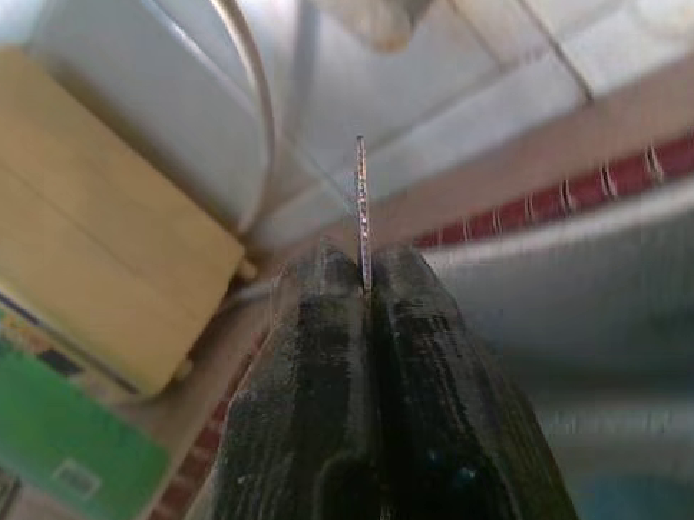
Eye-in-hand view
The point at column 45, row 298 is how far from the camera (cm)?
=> 38.2 centimetres
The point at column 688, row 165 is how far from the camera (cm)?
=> 22.0 centimetres
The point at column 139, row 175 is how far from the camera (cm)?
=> 45.5 centimetres
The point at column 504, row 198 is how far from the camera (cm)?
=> 30.0 centimetres
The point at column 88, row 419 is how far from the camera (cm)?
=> 35.1 centimetres
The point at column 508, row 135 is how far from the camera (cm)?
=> 33.8 centimetres
